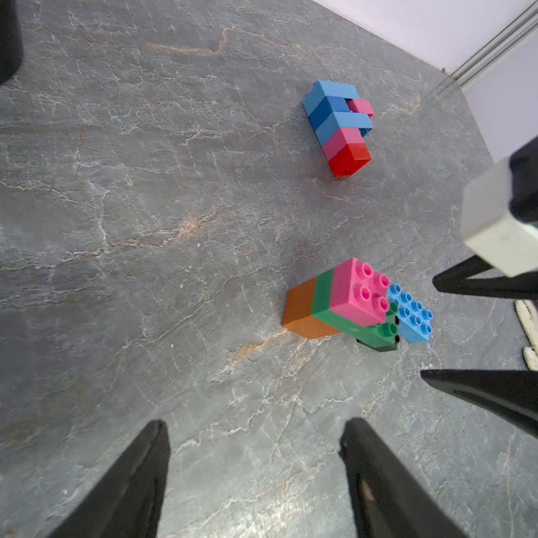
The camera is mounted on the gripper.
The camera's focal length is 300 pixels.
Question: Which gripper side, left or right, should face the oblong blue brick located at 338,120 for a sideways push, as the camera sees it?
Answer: Right.

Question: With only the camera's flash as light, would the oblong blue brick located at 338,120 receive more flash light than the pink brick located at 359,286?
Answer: No.

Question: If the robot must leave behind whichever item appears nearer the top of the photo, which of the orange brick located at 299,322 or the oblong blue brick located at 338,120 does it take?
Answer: The orange brick.

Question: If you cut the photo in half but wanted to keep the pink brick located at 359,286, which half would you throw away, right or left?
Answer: Left.

